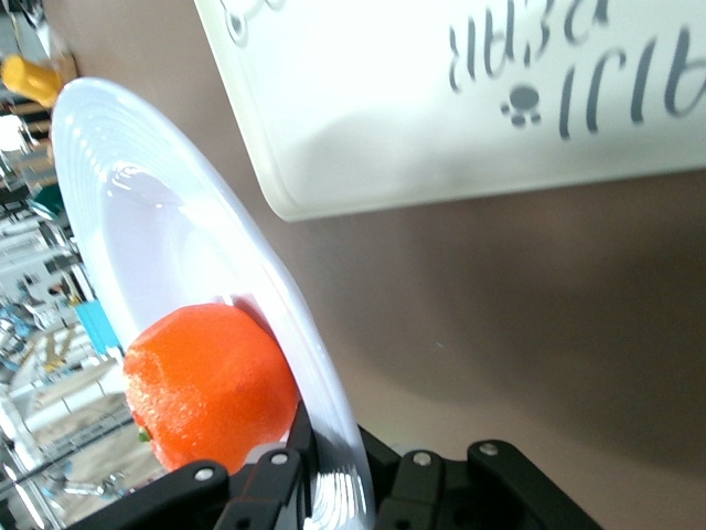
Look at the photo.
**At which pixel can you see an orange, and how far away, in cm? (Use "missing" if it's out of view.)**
(x=210, y=388), 15.1 centimetres

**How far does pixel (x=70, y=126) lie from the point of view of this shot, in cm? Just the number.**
17.0

